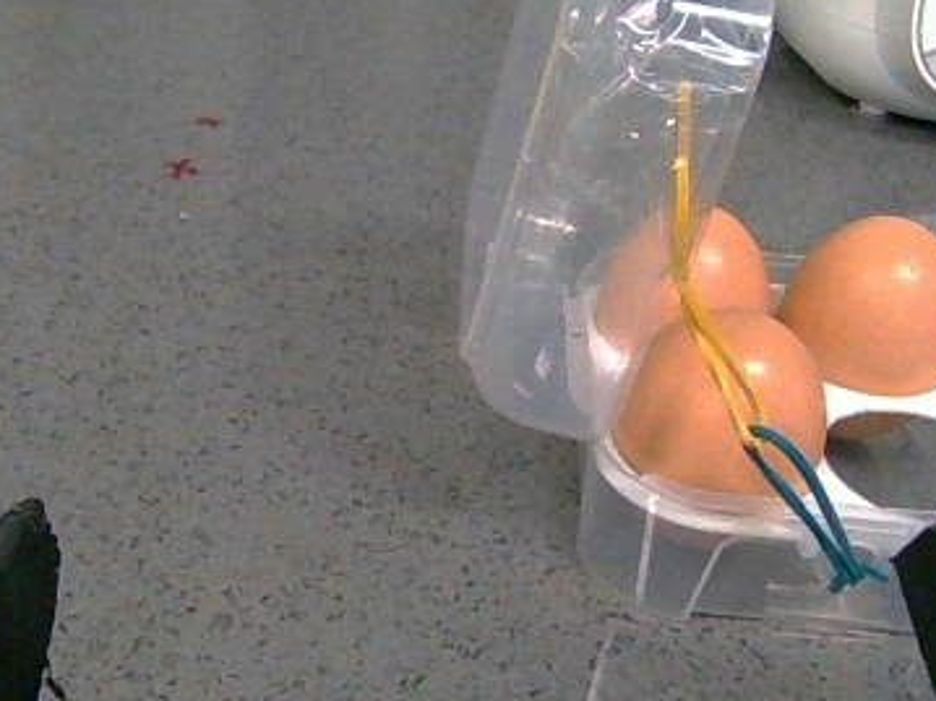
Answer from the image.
the egg at (x=676, y=433) left or right of hand: right
TCP approach distance the egg at (x=676, y=433) (inches): 4
